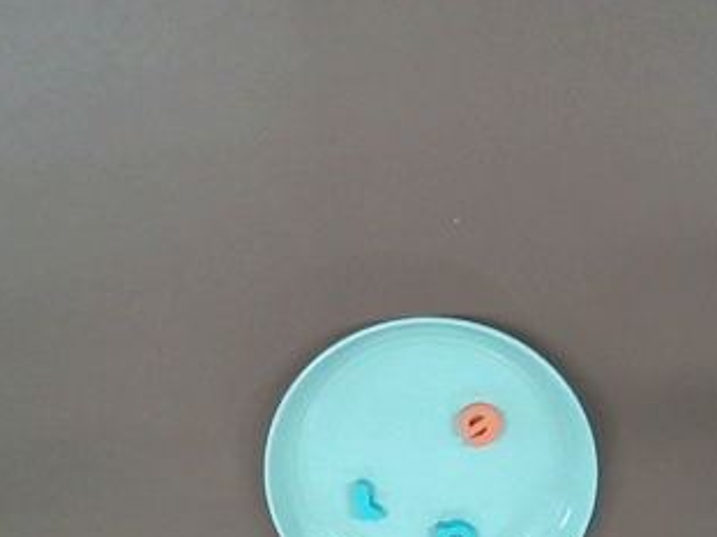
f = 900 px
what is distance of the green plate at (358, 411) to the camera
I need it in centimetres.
54.2 cm
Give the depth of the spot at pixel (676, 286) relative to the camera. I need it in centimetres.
50.7 cm
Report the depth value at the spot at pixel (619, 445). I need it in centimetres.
53.0 cm
